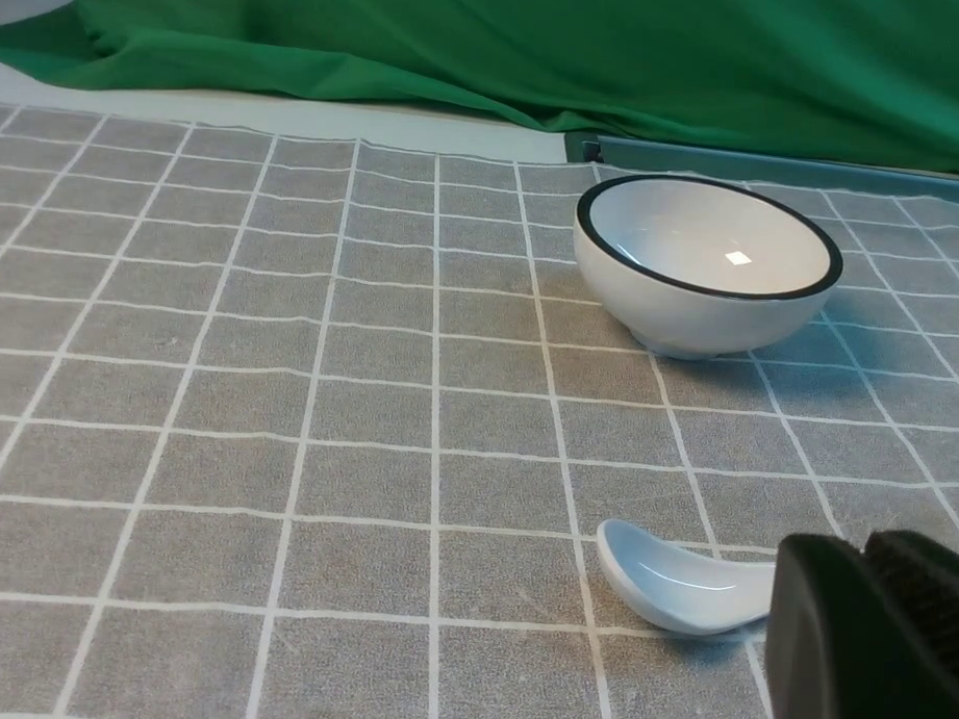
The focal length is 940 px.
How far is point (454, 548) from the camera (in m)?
0.304
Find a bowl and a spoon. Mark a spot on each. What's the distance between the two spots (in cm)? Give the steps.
Bowl: pixel (708, 266), depth ≈ 43.7 cm
Spoon: pixel (695, 594), depth ≈ 28.8 cm
Offset across the image ≈ 12.2 cm
Depth offset = 43.7 - 28.8 = 14.9 cm
Distance = sqrt(offset across the image^2 + depth offset^2) = sqrt(12.2^2 + 14.9^2) = 19.3 cm
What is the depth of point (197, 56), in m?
0.574
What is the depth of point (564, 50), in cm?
60.8
